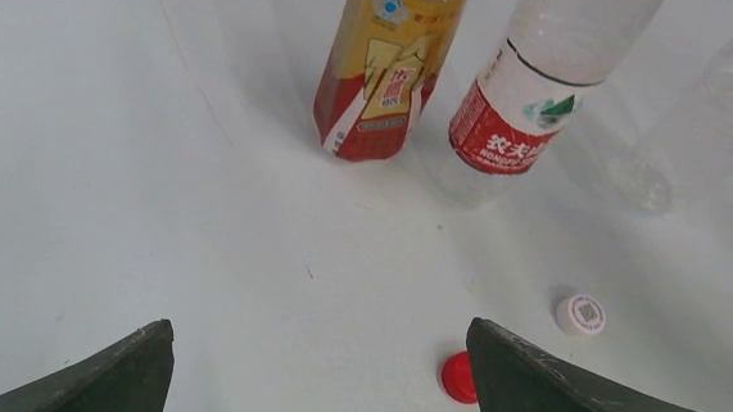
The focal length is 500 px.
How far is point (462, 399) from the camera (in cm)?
30.4
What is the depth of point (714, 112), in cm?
33.4
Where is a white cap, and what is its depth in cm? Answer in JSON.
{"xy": [580, 316], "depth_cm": 33.9}
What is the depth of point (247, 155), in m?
0.358
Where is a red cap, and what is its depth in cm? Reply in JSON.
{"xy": [457, 377], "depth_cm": 30.3}
